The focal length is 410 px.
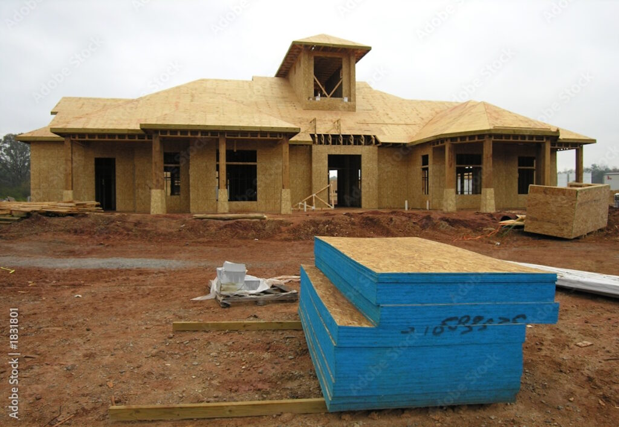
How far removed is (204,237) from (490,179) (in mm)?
12334

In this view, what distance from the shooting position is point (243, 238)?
13.9 m

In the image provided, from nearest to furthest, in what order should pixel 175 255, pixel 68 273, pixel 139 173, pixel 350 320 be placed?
pixel 350 320 < pixel 68 273 < pixel 175 255 < pixel 139 173

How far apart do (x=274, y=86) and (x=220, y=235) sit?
15.0 metres

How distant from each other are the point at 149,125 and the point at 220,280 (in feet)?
37.3

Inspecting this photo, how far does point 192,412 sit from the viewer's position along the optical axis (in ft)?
10.1

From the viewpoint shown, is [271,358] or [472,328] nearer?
[472,328]

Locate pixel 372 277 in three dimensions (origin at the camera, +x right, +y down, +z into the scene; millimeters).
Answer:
(438, 444, 2869)

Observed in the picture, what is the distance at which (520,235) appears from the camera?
45.0ft

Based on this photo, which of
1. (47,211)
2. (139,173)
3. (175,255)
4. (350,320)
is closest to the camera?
(350,320)

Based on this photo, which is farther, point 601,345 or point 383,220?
point 383,220

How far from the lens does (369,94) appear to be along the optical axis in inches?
1051

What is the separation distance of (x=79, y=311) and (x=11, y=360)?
168 centimetres

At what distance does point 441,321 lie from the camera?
2.95m

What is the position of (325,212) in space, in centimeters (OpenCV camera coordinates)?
(67, -3, 1725)

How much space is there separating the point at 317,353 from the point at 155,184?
14745 mm

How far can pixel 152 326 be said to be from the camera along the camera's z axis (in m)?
5.14

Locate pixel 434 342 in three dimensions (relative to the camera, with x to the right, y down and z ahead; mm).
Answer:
(905, 933, 2986)

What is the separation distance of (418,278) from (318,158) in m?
18.3

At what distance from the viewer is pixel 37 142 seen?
1909 cm

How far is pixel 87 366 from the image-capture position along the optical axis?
400cm

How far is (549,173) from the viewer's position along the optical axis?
61.4 feet
